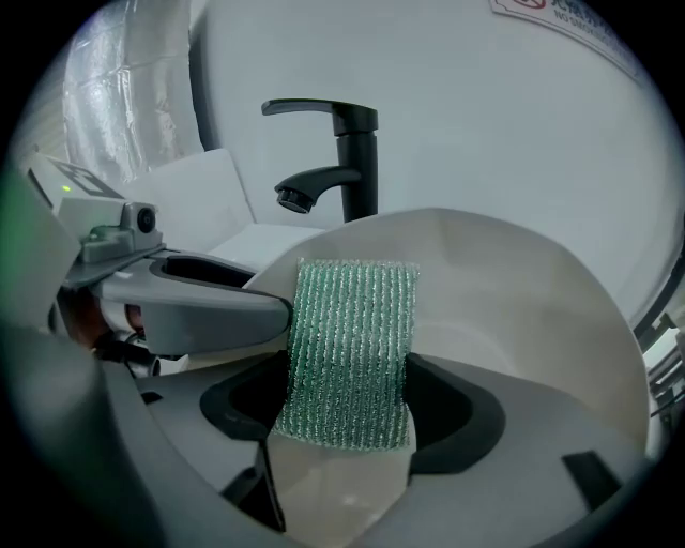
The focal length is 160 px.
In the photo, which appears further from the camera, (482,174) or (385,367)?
(482,174)

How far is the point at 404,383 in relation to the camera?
75 millimetres

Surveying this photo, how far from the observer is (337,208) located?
295mm

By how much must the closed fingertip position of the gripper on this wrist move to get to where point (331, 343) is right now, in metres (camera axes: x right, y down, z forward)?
(0.000, -0.015, -0.023)

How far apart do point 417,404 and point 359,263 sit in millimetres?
82

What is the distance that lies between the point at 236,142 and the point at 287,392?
1.728 feet

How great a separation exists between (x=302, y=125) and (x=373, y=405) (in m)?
0.38

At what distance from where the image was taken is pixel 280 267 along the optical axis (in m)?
0.11

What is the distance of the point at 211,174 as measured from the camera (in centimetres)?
29.8

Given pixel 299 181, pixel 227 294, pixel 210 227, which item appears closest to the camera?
pixel 227 294

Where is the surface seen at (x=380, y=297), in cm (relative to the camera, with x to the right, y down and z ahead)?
(2.1, 1.4, 9.2)

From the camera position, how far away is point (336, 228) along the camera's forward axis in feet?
0.39

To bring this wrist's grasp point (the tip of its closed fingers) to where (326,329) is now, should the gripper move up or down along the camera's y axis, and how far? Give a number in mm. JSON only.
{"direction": "up", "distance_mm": 22}

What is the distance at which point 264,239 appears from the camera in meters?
0.34

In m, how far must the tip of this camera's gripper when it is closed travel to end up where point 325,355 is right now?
0.03

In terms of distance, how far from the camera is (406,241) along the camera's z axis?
0.423 feet

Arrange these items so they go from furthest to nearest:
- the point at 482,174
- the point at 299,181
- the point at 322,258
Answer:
the point at 482,174 > the point at 322,258 > the point at 299,181

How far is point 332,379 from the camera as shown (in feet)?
0.25

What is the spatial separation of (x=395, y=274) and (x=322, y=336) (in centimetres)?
5.6

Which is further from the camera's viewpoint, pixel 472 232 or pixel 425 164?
pixel 425 164

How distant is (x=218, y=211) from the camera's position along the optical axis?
1.130 feet

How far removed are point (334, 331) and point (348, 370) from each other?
0.074ft

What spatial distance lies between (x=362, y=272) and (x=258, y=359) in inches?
2.95

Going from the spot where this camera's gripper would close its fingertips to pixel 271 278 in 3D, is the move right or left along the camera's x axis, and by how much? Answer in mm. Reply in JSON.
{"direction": "left", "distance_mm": 44}

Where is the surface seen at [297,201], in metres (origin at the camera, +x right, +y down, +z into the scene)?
(-0.029, -0.044, 0.093)

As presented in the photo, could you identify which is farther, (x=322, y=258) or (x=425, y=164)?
(x=425, y=164)

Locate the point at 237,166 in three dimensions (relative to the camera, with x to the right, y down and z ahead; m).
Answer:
(-0.293, -0.292, 0.343)
